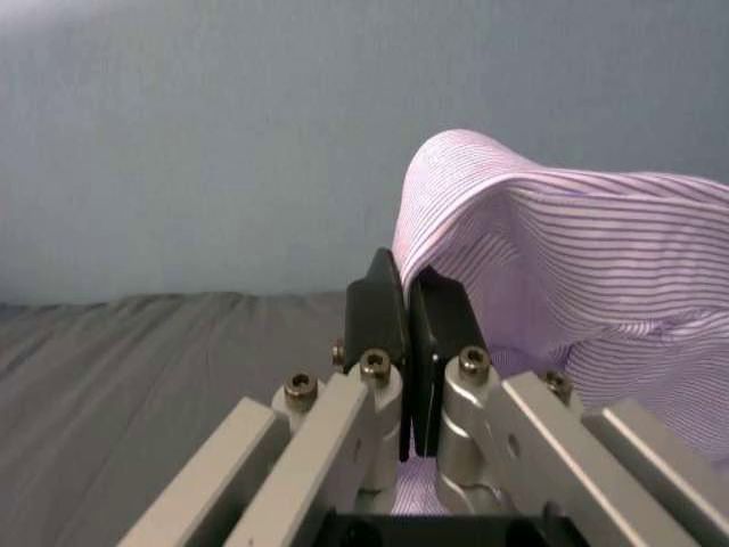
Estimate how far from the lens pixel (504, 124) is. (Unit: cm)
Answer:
around 42.1 cm
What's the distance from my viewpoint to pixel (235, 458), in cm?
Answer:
around 6.8 cm
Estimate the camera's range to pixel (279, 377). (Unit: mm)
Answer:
around 432 mm
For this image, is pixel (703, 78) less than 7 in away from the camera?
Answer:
no
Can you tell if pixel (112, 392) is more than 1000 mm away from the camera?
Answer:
no
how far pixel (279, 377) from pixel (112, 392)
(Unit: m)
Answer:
around 0.215 m
